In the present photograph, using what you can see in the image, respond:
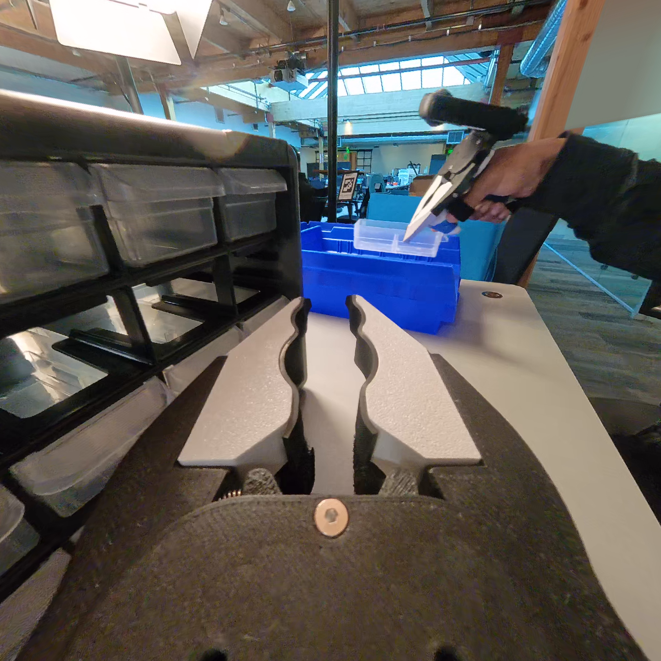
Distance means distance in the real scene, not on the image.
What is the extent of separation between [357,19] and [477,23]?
1945 millimetres

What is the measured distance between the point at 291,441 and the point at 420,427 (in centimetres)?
3.3

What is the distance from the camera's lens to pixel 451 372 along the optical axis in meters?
0.09

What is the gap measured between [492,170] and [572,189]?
9.6cm

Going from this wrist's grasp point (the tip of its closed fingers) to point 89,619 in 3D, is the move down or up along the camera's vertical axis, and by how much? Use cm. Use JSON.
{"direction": "down", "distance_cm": 5.8}

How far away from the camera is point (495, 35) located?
4.37 metres

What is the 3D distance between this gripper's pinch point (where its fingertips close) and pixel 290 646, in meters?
0.13

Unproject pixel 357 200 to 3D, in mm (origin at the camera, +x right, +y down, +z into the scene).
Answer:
(441, -2090, 4472)

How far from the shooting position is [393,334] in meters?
0.10

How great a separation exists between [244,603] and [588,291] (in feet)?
13.16

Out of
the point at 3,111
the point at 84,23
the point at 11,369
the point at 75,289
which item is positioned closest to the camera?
the point at 3,111

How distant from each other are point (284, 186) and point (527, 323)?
0.41 m

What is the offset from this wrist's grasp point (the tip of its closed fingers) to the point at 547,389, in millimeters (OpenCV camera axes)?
(226, 78, 137)

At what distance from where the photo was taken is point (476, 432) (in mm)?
69

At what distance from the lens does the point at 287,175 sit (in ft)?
0.62

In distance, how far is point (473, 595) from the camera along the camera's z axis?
42 mm

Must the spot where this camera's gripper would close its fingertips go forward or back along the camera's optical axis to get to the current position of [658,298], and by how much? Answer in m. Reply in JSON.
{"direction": "forward", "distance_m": 0.401}

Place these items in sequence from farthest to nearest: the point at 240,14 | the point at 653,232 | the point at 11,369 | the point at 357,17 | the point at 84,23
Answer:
the point at 357,17, the point at 240,14, the point at 84,23, the point at 653,232, the point at 11,369

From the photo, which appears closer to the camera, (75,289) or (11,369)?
(75,289)

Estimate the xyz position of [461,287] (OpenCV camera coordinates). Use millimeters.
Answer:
(262, -85, 555)

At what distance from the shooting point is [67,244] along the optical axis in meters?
0.10

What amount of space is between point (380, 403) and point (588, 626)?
5.0cm

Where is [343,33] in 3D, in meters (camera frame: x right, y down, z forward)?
(0.198, -4.663, 4.360)

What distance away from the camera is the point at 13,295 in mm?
90

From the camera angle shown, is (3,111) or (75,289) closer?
(3,111)

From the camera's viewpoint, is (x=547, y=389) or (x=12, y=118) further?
(x=547, y=389)

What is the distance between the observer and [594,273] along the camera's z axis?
341.9 cm
